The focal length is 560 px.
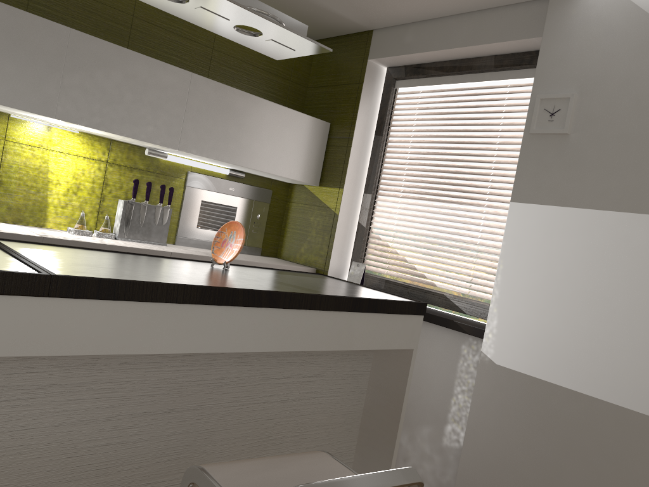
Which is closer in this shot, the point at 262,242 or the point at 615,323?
the point at 615,323

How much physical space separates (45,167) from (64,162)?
10cm

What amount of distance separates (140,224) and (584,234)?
2297mm

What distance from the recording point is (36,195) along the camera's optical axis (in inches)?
116

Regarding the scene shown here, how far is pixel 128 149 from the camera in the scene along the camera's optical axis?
324 centimetres

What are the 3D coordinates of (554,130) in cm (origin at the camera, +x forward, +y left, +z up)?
(252, -103, 50)

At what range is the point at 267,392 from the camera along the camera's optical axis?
2.08 meters

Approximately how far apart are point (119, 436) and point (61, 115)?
1644 mm

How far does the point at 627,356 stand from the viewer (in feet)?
7.28

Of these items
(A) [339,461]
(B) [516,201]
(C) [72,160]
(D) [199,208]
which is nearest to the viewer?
(A) [339,461]

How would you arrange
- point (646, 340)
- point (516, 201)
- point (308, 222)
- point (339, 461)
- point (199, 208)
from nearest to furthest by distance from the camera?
point (339, 461) → point (646, 340) → point (516, 201) → point (199, 208) → point (308, 222)

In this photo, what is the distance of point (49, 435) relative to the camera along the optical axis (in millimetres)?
1571

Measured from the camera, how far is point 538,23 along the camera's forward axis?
2.79 metres

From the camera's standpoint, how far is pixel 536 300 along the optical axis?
8.24ft

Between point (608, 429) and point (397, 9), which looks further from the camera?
point (397, 9)

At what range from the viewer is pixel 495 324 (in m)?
2.64

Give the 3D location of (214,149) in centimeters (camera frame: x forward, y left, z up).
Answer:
(323, 63, 54)

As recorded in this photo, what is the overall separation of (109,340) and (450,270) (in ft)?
7.16

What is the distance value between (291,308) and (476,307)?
1.52 metres

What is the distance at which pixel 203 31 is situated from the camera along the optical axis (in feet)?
11.3

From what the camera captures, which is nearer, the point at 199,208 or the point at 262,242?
the point at 199,208

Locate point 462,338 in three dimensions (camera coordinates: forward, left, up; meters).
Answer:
(2.89, -0.71, -0.49)

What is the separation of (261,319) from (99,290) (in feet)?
1.72
